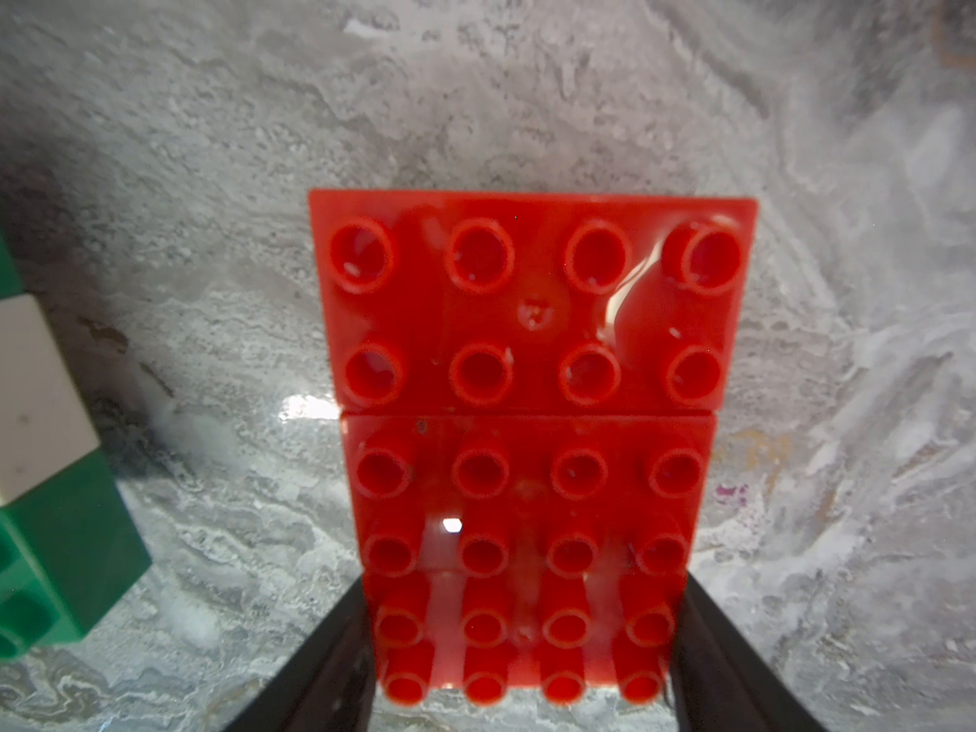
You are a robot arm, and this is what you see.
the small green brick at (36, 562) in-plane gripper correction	Left by 92 mm and up by 21 mm.
